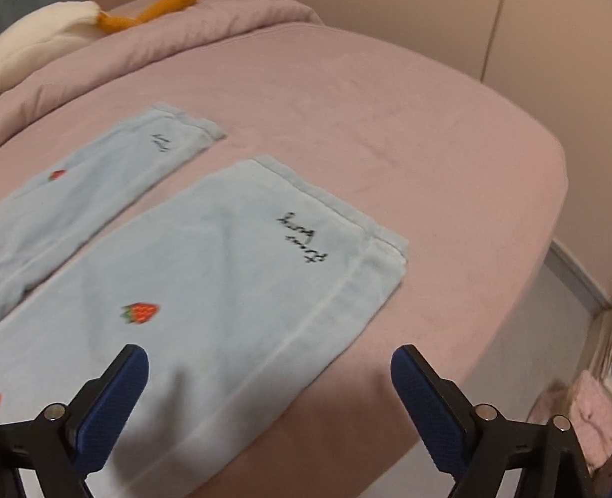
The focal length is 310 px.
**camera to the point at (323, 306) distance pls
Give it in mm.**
Somewhere near 152 mm.

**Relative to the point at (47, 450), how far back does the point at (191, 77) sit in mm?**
About 331 mm.

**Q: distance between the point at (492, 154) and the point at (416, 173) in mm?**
Roughly 112 mm in a straight line.

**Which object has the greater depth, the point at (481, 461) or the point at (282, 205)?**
The point at (282, 205) is the farther one.

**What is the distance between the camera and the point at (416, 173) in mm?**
Approximately 225 mm.

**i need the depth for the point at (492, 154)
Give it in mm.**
Depth: 257 mm.

